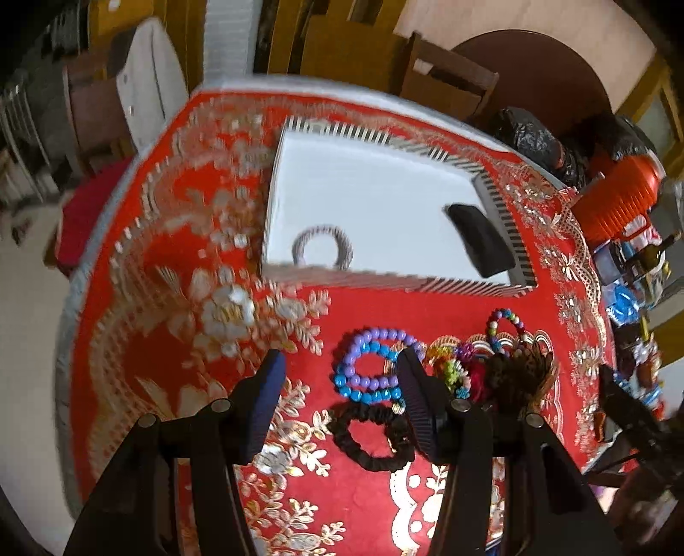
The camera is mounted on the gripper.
Question: What distance separates the red cloth at 180,274 from the camera in centimetres?
Answer: about 21.0 cm

Question: How far into the scene is point 407,379, counting from the camera in centimetres?
Answer: about 10.4 cm

Question: the depth at point 276,73 in centimetres?
Answer: about 75.9 cm

